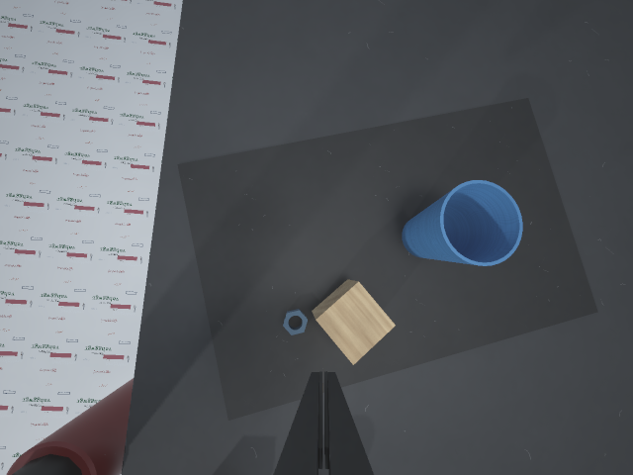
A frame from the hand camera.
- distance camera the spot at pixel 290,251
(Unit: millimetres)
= 341
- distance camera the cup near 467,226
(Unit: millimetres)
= 310
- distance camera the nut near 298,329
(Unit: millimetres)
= 320
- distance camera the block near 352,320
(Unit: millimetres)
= 280
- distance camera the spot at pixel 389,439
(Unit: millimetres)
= 329
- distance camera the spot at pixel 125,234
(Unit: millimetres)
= 1003
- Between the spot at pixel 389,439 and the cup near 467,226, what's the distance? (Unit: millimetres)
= 268
